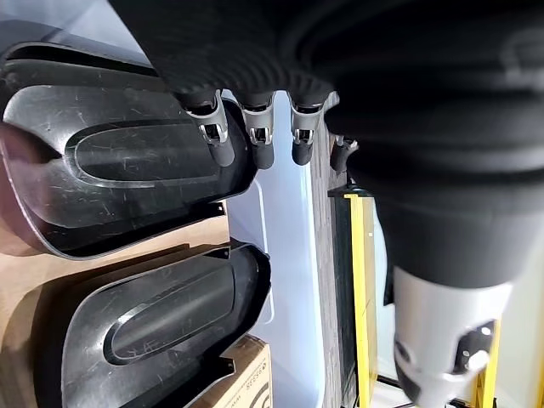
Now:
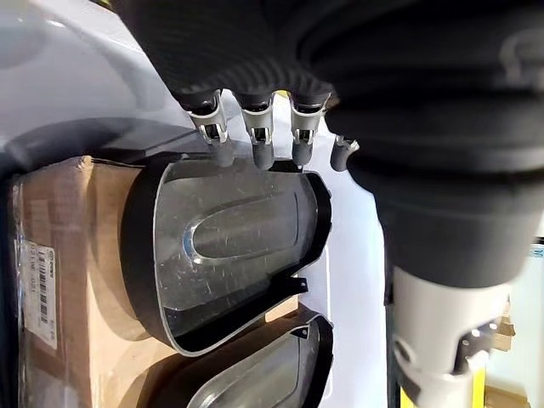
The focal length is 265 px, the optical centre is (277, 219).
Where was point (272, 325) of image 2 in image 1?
[193, 249]
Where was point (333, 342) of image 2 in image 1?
[270, 271]
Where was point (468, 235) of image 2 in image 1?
on the gripper
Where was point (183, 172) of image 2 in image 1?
[46, 77]
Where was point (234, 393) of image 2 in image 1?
[156, 312]
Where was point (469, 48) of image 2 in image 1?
on the gripper
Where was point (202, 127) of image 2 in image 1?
on the gripper
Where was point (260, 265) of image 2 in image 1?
[174, 193]
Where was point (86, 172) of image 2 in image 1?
out of view
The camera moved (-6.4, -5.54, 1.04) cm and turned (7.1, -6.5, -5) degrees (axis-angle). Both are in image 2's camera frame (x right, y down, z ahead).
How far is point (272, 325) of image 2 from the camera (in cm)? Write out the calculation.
In image 1: (193, 249)
Lens distortion: small
Without the rotation = (193, 249) rotated by (-7.1, 6.5, 5) degrees = (220, 275)
Parallax in x = 220 − 272 = -52 px
Pixels from centre = 220 − 277 = -57 px
Depth = (focal length × move right − pixels from centre × move ahead) ÷ parallax = (265 × (-6.4) − (-57) × 1.04) ÷ (-52) = (-1696 − (-59.28)) ÷ (-52) = -1636.72 ÷ (-52) = 31.5 cm
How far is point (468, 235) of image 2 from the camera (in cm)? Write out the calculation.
In image 1: it moves with the camera, so can't triangulate
Depth ≈ 5.2 cm
